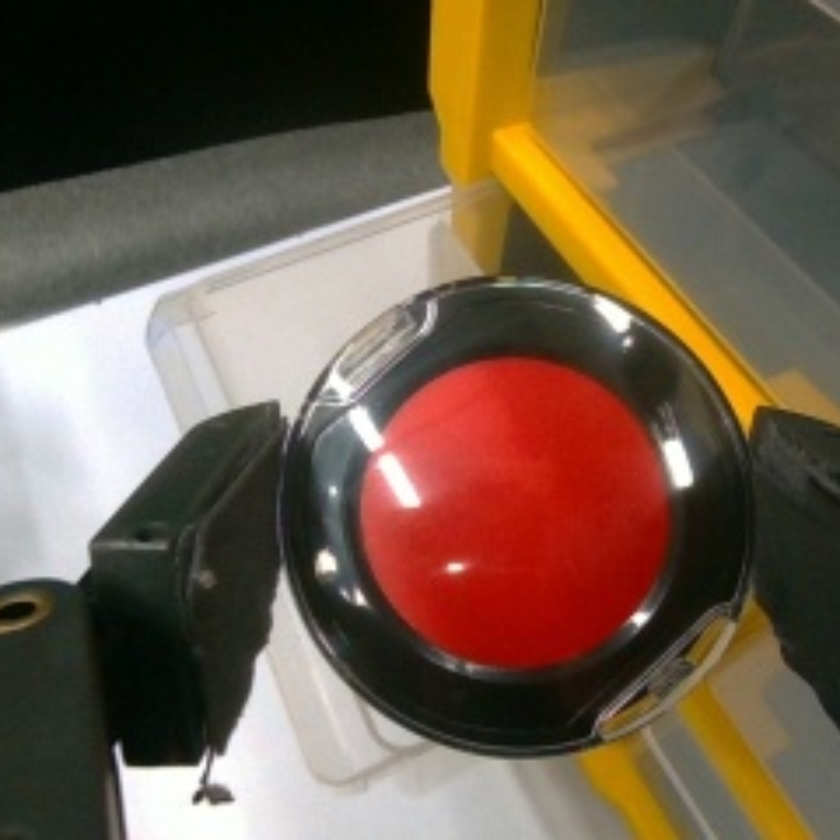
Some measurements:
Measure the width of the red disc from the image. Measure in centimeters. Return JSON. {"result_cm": 3.4}
